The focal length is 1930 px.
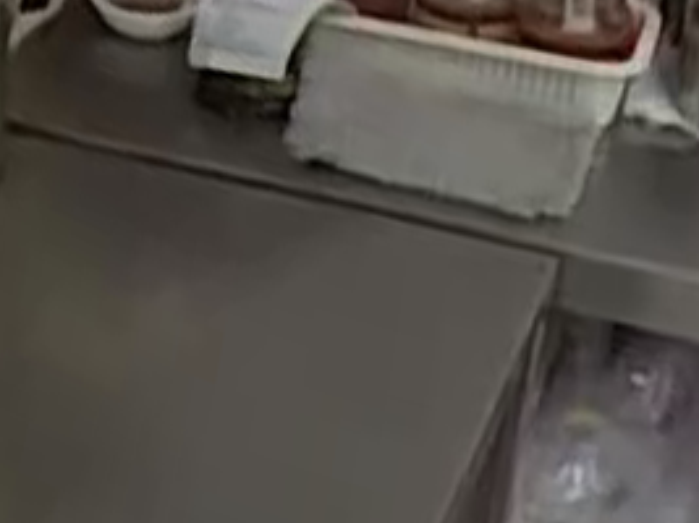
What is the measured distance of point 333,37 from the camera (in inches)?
47.03

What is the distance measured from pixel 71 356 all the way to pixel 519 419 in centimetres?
35.8

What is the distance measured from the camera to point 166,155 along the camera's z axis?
3.620 feet

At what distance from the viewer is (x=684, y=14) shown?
1220mm

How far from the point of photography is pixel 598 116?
3.876 ft

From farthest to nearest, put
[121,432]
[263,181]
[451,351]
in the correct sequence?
1. [121,432]
2. [451,351]
3. [263,181]

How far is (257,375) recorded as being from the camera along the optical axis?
4.239 feet

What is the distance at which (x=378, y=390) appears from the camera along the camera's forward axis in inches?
50.47

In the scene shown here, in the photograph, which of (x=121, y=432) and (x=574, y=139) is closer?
(x=574, y=139)

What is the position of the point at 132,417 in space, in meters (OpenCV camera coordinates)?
(-0.154, 0.110, 1.353)

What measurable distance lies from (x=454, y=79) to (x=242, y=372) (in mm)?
252

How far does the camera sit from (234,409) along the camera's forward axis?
1.329 meters

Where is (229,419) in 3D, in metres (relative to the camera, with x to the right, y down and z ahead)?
(-0.084, 0.110, 1.337)

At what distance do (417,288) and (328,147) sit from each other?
4.08 inches

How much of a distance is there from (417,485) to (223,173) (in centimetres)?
36.5

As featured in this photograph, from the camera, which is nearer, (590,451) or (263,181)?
(263,181)

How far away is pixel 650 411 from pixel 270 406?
0.842 ft

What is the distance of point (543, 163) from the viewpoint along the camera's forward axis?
3.828 feet

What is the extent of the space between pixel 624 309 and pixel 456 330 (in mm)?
154

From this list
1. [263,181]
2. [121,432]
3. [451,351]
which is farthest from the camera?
[121,432]

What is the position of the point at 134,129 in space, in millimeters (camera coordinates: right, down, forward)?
(-124, -76, 1111)

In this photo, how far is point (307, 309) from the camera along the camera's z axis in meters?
1.211

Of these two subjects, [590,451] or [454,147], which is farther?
[590,451]
